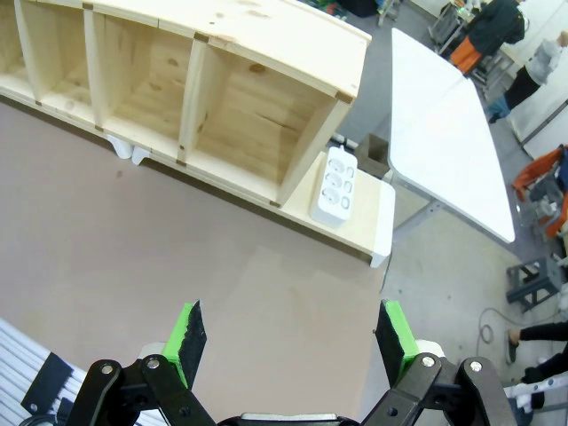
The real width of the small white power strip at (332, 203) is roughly 7.4cm.
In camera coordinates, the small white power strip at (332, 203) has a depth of 60.1cm.
